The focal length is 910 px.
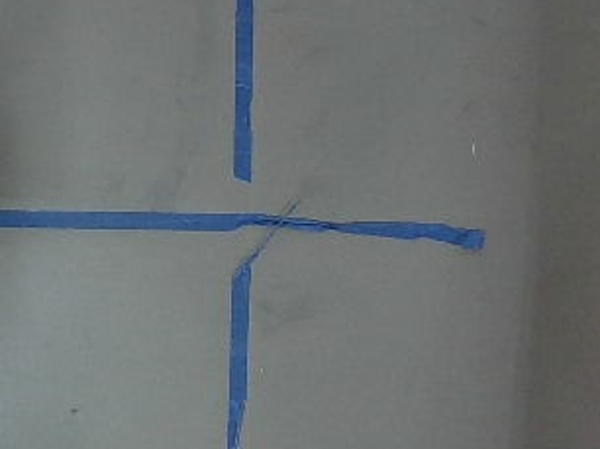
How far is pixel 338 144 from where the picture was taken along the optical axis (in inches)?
20.18

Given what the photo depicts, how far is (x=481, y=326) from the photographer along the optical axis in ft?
1.750

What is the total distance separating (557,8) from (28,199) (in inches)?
12.28

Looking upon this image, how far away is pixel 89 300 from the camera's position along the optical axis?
1.660ft

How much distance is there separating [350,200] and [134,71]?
14.0cm

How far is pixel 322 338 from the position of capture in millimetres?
524

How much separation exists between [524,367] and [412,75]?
17.5 centimetres

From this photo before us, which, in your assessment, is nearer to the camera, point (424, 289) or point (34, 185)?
point (34, 185)

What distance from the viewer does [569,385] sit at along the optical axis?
54.3 cm

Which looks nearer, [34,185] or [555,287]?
[34,185]

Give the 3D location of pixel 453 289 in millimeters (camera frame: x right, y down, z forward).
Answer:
(85, 35, 529)

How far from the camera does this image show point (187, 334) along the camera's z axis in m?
0.515

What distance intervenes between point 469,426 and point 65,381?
228 millimetres

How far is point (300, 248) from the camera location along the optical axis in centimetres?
51.7

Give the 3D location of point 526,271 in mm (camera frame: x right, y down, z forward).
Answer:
(125, 25, 533)

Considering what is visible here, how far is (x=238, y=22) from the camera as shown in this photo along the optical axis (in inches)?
19.62

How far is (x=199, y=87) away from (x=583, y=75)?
21.2cm

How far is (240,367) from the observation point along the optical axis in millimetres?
520

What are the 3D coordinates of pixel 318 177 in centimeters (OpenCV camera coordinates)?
(1.0, -2.6, 51.3)

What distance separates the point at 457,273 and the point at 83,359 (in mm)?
215
